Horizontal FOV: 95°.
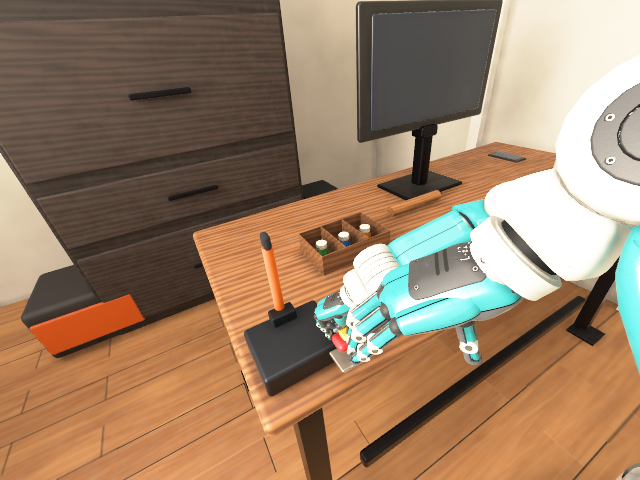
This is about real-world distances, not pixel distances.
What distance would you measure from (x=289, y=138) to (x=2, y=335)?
2.01 meters

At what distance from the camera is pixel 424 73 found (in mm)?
959

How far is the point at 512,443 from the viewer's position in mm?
1055

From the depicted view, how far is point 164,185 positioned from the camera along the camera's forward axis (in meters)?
1.39

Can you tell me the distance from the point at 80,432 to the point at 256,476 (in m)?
0.78

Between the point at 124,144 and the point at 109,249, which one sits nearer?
the point at 124,144

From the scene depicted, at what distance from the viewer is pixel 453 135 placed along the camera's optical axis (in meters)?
2.07

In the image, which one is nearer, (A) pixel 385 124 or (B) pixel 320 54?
(A) pixel 385 124

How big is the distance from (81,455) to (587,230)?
5.477ft

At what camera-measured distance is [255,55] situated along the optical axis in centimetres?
133.8

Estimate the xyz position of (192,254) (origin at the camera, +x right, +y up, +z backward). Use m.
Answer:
(-0.694, -0.079, -1.605)

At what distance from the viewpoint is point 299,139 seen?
2432 millimetres

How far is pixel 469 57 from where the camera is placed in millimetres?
1021

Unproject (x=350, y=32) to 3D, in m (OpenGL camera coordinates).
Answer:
(0.233, 1.587, -2.255)

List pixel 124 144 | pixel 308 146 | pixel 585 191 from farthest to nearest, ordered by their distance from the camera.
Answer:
pixel 308 146, pixel 124 144, pixel 585 191

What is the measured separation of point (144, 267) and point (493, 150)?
6.196 ft

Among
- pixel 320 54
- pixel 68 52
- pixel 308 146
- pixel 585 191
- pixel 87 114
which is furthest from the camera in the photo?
pixel 308 146

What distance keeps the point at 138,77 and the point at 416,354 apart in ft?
5.53

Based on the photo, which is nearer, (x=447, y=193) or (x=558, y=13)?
(x=447, y=193)

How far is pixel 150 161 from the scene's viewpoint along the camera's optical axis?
1.33m

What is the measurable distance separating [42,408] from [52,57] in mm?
1448

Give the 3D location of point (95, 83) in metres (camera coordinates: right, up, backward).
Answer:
(-0.853, 0.594, -1.119)

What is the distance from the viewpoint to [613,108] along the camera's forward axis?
9.9 centimetres
